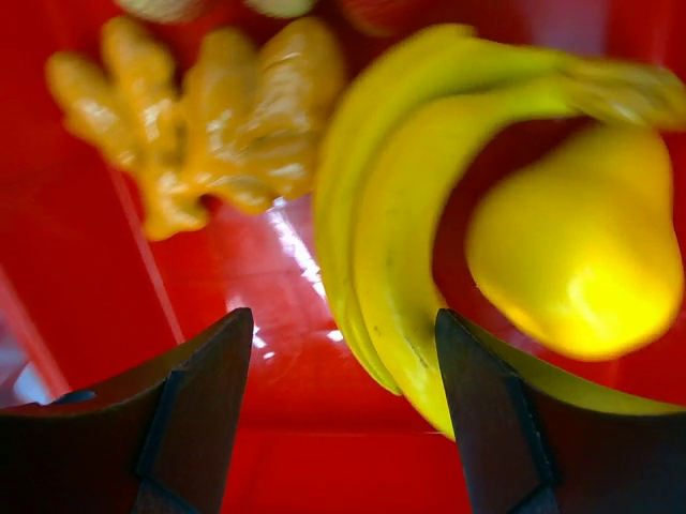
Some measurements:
The spot at (377,276) or the spot at (164,413), farther from camera?
The spot at (377,276).
Can you see whether the spot at (474,135) or the spot at (183,263) is farther from the camera?
The spot at (183,263).
quick q: the spot at (143,280) under 50 cm from the cam? (yes/no)
Yes.
Say the depth of the spot at (90,322). Use centimetres. No need to be exact.
Around 20 cm.
Straight-line distance, the spot at (474,135) to the spot at (143,280) (centimetres)? No need to be exact.
Around 20 cm.
I want to know how far the spot at (366,223) is from the spot at (164,413). Use centimetres. No need to be exact.
Around 9 cm.
What's the z-distance of the spot at (366,223) from the camera (centimetres)? No need to be exact.
Around 14 cm.
how far is it the spot at (377,276) to the spot at (183,263)
Use centimetres. No need to be exact.
Around 14 cm.
